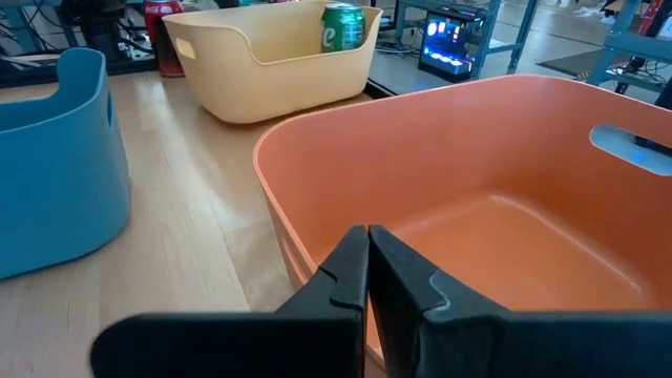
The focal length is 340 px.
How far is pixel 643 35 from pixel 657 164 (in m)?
2.847

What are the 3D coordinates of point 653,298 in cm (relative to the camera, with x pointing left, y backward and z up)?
(-22.9, -24.2, -8.0)

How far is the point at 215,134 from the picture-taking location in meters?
0.430

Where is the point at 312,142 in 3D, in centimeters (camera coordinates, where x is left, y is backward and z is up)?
(1.5, -21.7, 2.9)

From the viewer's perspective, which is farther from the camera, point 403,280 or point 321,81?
point 321,81

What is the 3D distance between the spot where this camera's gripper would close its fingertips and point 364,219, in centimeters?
16.8

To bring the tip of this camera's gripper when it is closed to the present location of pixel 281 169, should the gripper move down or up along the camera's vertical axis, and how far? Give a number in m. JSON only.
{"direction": "up", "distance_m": 0.029}

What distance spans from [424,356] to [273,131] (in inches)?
6.20

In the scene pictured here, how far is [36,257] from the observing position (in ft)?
0.800

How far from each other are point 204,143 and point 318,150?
0.794 feet

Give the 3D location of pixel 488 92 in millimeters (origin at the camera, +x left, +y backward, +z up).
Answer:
(-125, -274, 77)

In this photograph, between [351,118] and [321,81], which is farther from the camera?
[321,81]

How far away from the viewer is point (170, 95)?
537 mm

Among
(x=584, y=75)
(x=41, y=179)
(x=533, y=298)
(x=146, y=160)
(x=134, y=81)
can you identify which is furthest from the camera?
(x=584, y=75)

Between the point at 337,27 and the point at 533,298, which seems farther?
the point at 337,27

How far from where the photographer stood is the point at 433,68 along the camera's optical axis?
337.4 centimetres

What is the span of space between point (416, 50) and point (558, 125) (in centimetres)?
379.5

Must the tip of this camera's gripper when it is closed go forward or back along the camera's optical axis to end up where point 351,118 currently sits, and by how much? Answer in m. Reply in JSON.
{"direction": "forward", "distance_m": 0.115}

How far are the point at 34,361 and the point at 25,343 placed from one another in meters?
0.018

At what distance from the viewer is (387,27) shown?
13.241ft

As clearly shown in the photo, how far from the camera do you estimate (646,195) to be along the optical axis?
24.8 cm

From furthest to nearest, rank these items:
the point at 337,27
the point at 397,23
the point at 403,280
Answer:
the point at 397,23 → the point at 337,27 → the point at 403,280

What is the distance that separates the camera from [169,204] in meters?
0.323

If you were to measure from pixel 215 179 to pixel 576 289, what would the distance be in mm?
332

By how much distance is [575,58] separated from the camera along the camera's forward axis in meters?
3.488

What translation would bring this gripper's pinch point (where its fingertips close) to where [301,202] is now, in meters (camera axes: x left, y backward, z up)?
(0.033, -0.123, 0.009)

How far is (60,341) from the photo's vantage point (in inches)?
8.36
